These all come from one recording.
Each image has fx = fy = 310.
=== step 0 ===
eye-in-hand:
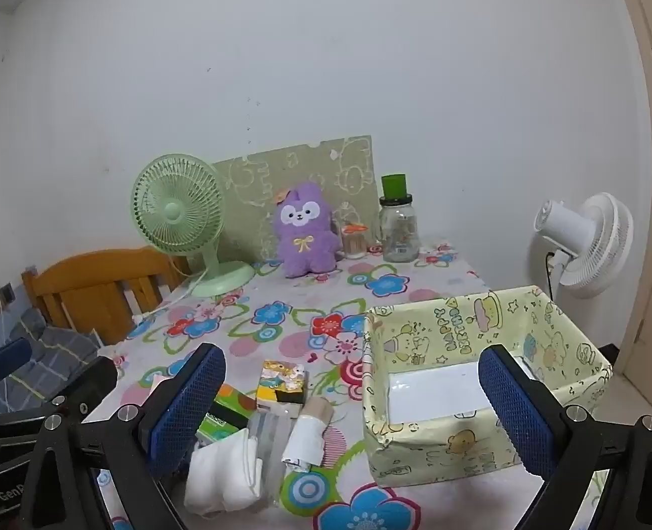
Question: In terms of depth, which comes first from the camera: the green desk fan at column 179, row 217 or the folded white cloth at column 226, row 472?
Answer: The folded white cloth.

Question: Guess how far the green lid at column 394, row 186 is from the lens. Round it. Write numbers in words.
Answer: Sixty-one centimetres.

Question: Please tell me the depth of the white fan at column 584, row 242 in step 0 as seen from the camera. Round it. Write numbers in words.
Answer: Fifty-six centimetres.

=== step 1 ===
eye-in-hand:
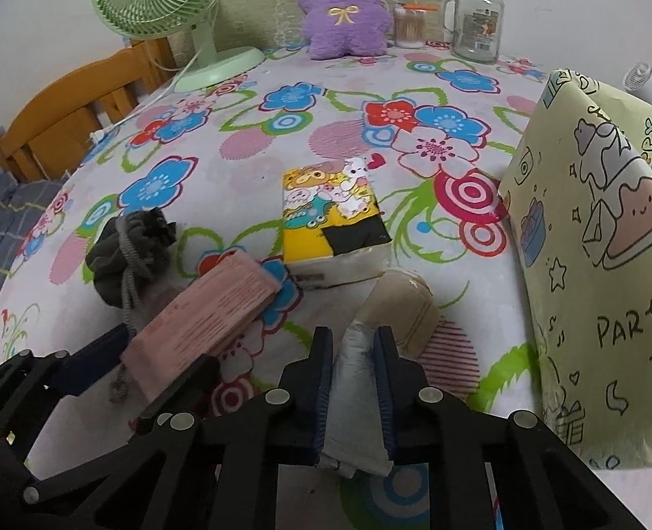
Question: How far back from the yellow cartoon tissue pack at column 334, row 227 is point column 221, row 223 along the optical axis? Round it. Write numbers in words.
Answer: Five centimetres.

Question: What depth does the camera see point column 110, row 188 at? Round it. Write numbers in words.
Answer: Twenty-six centimetres.

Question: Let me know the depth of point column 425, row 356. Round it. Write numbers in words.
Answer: Thirteen centimetres.

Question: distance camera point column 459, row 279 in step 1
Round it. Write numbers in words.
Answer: Fifteen centimetres.

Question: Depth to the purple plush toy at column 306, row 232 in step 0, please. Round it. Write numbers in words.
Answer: Sixty-seven centimetres.

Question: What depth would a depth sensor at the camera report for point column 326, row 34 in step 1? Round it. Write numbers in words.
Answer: Thirty-six centimetres.

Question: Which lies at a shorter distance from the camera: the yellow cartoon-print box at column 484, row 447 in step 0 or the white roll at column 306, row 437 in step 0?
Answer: The yellow cartoon-print box.

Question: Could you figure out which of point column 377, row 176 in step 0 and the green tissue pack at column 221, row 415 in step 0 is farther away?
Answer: Point column 377, row 176 in step 0.

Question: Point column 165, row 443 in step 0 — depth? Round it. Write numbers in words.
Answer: Six centimetres.

